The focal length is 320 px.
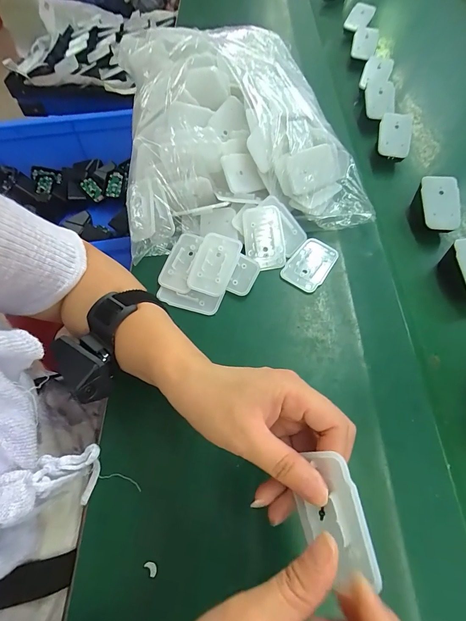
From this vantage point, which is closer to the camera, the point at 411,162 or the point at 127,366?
the point at 127,366

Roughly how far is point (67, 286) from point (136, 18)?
102.8cm

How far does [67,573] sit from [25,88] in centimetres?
98.6

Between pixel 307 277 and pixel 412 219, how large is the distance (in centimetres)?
16.7

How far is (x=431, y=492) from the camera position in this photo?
0.26 metres

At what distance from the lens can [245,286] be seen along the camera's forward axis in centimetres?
34.7

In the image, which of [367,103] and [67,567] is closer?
[67,567]

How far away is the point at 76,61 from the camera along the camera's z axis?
2.662 ft

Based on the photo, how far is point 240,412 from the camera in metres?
0.19

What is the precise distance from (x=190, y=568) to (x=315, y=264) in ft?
1.01

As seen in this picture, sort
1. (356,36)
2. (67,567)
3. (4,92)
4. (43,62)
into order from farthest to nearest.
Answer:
(4,92) > (43,62) > (356,36) > (67,567)

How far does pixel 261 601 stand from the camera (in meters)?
0.15

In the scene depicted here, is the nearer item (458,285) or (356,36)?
(458,285)

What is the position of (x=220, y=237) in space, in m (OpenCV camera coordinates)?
(-0.014, -0.081, 0.356)

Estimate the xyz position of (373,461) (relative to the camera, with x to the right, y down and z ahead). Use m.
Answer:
(0.114, 0.122, 0.260)

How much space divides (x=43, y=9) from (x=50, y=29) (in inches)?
3.12

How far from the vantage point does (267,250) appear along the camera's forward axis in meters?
0.37

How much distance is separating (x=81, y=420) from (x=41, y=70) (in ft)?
3.02

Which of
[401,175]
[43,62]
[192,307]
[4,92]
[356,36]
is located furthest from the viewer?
[4,92]

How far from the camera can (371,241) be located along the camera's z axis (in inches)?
14.99

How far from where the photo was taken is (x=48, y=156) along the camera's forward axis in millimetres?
714

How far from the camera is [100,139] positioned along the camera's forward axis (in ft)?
2.35

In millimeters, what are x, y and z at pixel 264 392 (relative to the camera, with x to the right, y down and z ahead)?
(20, 50, 196)
